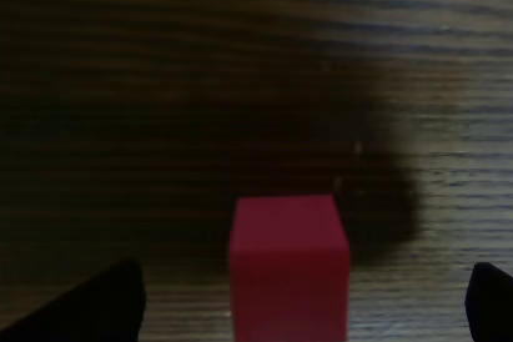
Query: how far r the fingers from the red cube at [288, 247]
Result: 1.8 cm
